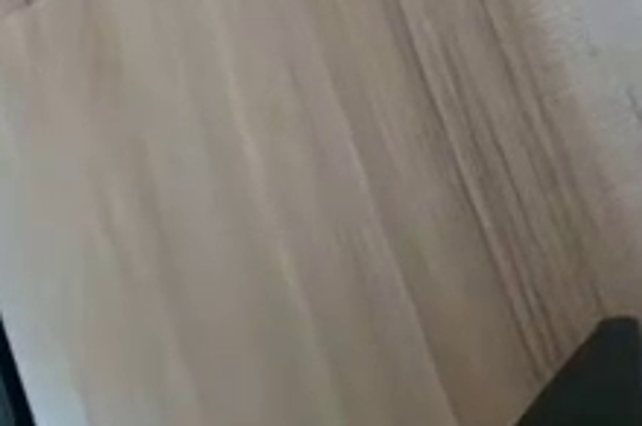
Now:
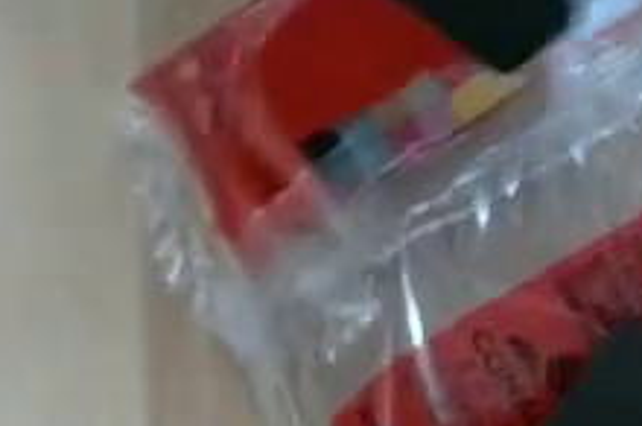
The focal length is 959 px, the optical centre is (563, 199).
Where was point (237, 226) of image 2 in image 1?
out of view
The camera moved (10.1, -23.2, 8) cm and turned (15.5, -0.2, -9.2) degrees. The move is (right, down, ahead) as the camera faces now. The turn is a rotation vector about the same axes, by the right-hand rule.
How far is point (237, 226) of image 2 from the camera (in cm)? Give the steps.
In image 1: out of view, so can't triangulate
Estimated depth ≈ 11.0 cm
